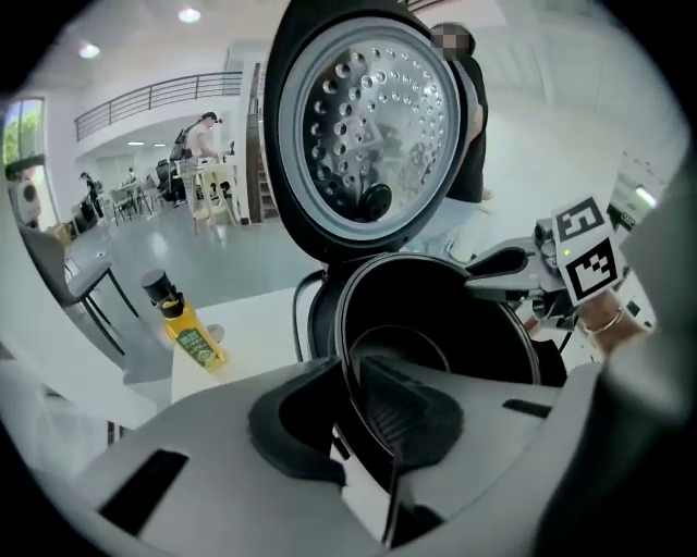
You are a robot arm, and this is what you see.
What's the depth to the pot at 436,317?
roughly 199 millimetres
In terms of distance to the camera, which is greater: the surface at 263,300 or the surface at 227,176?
the surface at 227,176
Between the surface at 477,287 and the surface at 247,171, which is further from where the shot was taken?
the surface at 247,171
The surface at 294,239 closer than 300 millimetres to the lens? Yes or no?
yes
